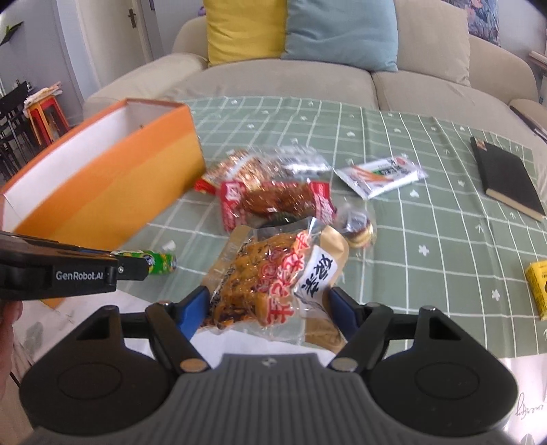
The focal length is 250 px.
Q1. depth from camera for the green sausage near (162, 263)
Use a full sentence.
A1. The green sausage near (162, 263) lies at roughly 234 mm from the camera.

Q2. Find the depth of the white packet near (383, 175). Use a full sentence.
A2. From the viewpoint of this photo, the white packet near (383, 175) is 320 mm away.

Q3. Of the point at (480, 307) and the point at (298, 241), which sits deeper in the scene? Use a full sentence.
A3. In terms of distance to the camera, between the point at (480, 307) and the point at (298, 241) the larger belongs to the point at (480, 307).

